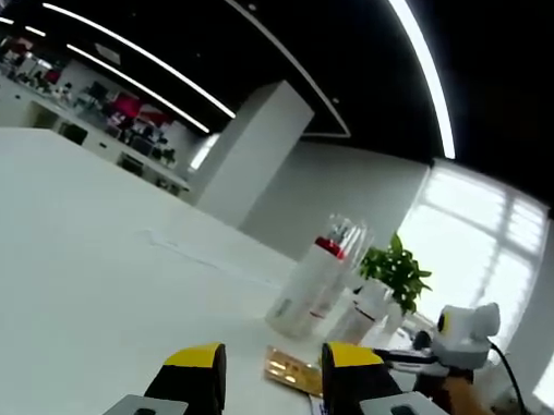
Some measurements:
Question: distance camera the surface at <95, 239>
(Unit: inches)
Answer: Looks like 7.6in.

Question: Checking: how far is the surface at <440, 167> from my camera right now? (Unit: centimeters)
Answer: The depth is 233.2cm.

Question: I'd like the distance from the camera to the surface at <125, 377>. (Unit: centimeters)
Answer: 7.9cm or so.

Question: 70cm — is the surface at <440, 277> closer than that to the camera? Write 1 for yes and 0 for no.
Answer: 0

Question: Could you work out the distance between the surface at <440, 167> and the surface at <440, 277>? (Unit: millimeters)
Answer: Roughly 1357mm.

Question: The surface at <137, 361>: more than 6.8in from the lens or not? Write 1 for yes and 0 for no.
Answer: 0

